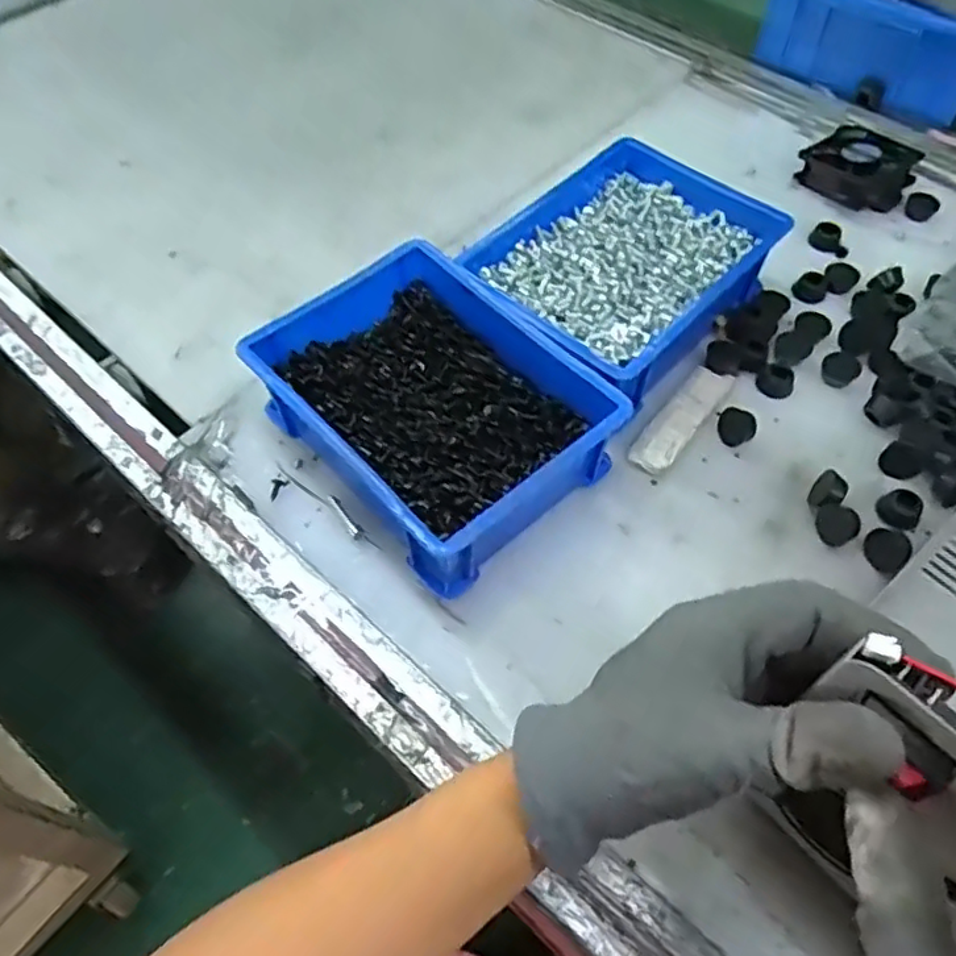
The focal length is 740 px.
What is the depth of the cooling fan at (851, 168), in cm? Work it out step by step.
Edges: (799, 150), (903, 194)
Actual size ≈ 9.2 cm
Apparent size = √((903 − 799)² + (194 − 150)²) = 113 px
Distance from the camera = focal length × actual size ÷ apparent size = 740 × 9.2 ÷ 113 = 60.2 cm
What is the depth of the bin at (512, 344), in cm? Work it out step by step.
Edges: (331, 289), (543, 515)
Actual size ≈ 19.1 cm
Apparent size = √((543 − 331)² + (515 − 289)²) = 310 px
Distance from the camera = focal length × actual size ÷ apparent size = 740 × 19.1 ÷ 310 = 45.6 cm
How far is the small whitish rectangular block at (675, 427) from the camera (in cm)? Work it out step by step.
Edges: (719, 374), (639, 468)
Actual size ≈ 8.1 cm
Apparent size = √((719 − 639)² + (468 − 374)²) = 123 px
Distance from the camera = focal length × actual size ÷ apparent size = 740 × 8.1 ÷ 123 = 48.7 cm
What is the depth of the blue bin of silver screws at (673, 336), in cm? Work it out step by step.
Edges: (540, 196), (706, 335)
Actual size ≈ 15.2 cm
Apparent size = √((706 − 540)² + (335 − 196)²) = 217 px
Distance from the camera = focal length × actual size ÷ apparent size = 740 × 15.2 ÷ 217 = 51.8 cm
